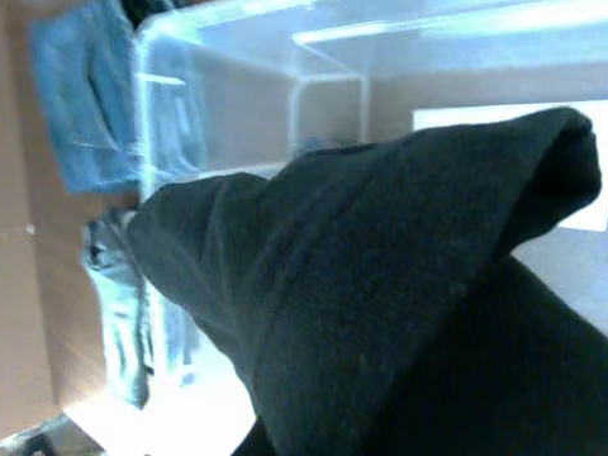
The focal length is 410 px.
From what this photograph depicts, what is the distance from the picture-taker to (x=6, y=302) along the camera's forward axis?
2.605 feet

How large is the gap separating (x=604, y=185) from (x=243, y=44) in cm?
24.0

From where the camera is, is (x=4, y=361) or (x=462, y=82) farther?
(x=4, y=361)

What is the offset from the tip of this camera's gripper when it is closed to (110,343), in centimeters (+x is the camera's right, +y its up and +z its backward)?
(-25.9, -11.8, -46.1)

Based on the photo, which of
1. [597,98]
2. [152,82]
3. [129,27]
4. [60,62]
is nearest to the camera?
[597,98]

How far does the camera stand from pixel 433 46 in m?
0.281

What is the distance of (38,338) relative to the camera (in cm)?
84.5

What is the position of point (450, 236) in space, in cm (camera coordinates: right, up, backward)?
(2.3, -0.1, -6.3)

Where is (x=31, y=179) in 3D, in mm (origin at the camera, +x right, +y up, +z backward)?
(-483, 87, -760)

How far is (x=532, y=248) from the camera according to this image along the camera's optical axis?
0.257 meters

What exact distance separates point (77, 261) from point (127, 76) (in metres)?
0.368

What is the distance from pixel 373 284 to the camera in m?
0.065

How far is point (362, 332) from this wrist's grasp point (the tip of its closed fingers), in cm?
3.8

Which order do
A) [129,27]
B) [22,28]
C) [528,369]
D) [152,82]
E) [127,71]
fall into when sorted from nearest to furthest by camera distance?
[528,369], [152,82], [129,27], [127,71], [22,28]

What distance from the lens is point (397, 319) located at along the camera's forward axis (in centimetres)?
6.1

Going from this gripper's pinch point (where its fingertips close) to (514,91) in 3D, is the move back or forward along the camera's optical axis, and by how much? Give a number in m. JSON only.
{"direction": "forward", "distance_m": 0.159}

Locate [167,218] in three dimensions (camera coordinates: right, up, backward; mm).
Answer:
(-41, 3, -129)

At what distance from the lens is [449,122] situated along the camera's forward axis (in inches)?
11.07

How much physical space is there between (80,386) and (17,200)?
355mm

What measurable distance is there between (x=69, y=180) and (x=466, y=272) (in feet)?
2.189

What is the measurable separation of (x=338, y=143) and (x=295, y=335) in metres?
0.289

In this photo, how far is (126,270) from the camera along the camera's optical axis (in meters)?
0.511

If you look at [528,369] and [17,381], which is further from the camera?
[17,381]

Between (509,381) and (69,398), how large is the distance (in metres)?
0.946

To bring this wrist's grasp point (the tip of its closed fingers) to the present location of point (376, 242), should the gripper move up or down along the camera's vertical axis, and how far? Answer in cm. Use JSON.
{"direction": "up", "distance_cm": 3.2}

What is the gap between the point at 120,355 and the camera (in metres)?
0.547

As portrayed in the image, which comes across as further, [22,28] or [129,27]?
[22,28]
